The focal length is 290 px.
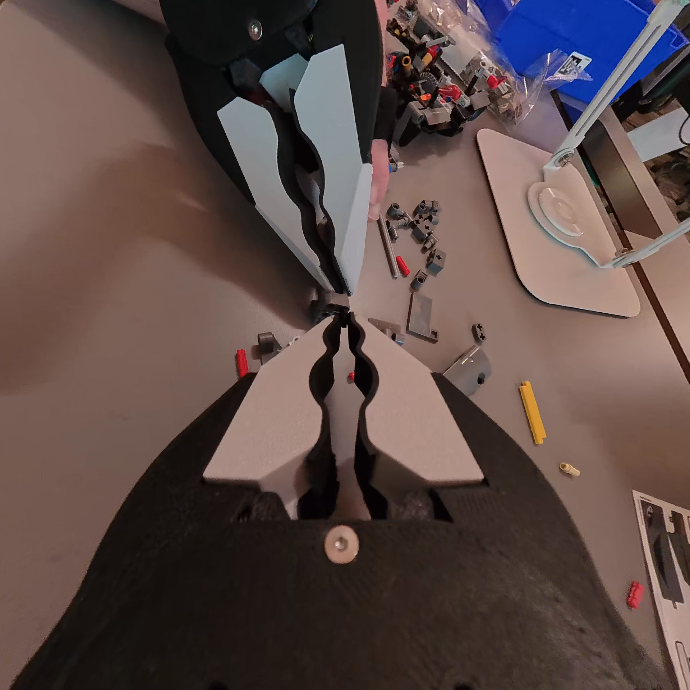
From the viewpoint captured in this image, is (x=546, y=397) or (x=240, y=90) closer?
(x=240, y=90)

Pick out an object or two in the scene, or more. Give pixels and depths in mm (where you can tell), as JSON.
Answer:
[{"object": "yellow beam", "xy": [532, 412], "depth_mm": 201}, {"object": "small black pin", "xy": [341, 311]}, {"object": "blue bin", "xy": [579, 48], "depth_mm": 407}, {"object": "part-built model", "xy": [433, 93]}]

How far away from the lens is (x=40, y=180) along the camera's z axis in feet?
0.50

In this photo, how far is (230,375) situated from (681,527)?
13.24 inches

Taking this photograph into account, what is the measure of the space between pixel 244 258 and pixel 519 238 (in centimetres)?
25.3

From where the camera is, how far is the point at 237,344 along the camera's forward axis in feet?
0.51

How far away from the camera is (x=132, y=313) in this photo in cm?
14.5

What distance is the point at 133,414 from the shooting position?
0.13 metres

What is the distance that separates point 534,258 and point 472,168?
0.376 ft

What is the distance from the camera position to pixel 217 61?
4.76 inches

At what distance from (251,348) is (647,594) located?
0.955ft

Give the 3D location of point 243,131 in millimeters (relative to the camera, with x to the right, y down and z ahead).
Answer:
(-47, -99, 133)

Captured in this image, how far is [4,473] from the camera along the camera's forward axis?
0.361 feet

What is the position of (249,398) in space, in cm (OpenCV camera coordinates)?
(-2.8, 1.5, 8.4)

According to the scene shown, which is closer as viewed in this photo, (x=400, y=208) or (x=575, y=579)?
(x=575, y=579)

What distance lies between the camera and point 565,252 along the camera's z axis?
29.3 centimetres

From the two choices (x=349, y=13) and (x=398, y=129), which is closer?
(x=349, y=13)

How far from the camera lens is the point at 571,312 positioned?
0.27 meters
